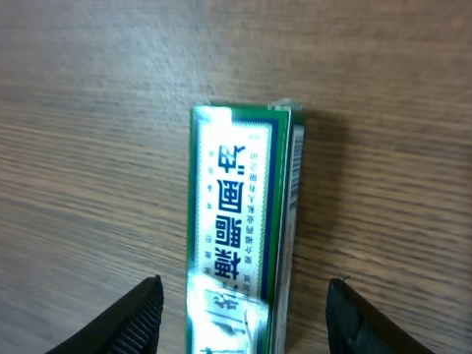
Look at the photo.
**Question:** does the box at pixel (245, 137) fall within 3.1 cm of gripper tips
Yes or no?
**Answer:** no

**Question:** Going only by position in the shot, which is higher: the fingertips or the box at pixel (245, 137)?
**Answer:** the box at pixel (245, 137)

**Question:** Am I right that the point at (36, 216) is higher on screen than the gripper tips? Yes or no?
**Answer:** yes

